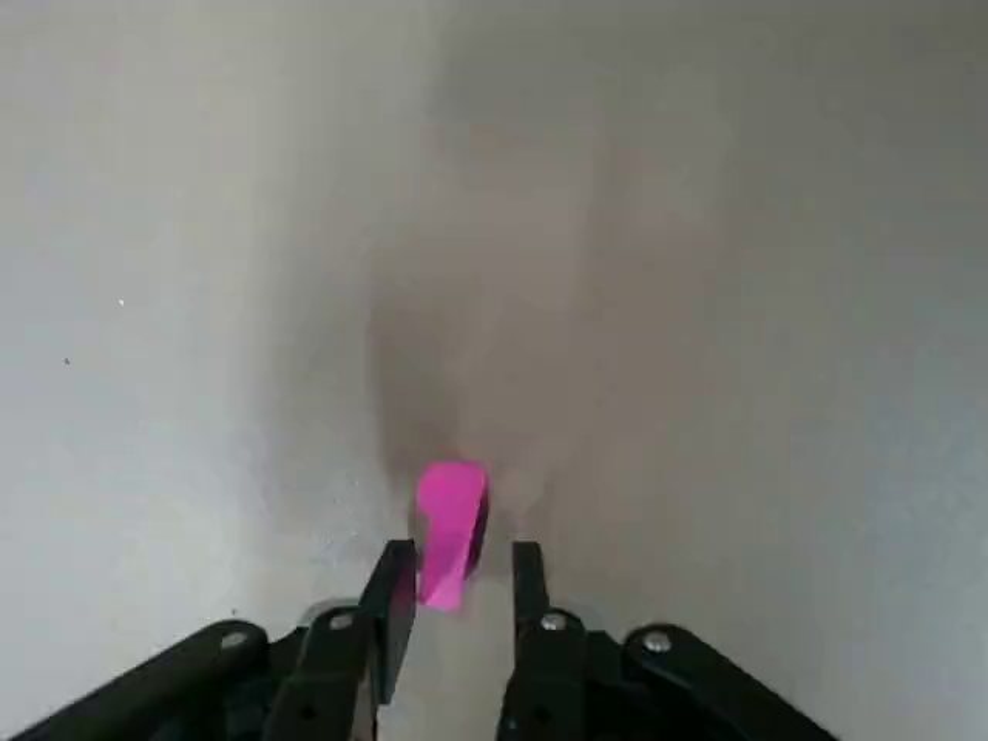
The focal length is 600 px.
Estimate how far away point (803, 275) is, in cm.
14.0
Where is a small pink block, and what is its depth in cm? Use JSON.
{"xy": [451, 494], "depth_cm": 15.3}
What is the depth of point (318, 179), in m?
0.143
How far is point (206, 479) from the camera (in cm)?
16.5
